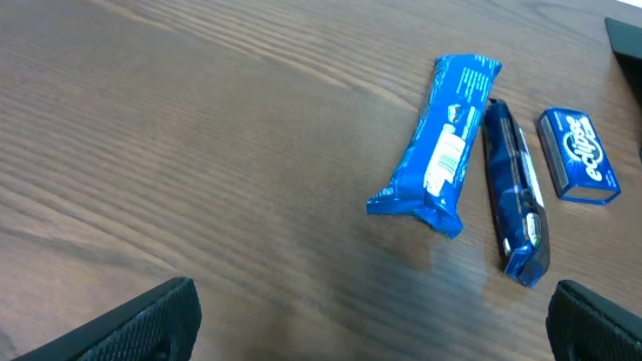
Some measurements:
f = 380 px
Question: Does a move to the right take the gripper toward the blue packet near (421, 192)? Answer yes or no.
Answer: yes

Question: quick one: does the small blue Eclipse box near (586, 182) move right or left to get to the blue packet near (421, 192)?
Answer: left

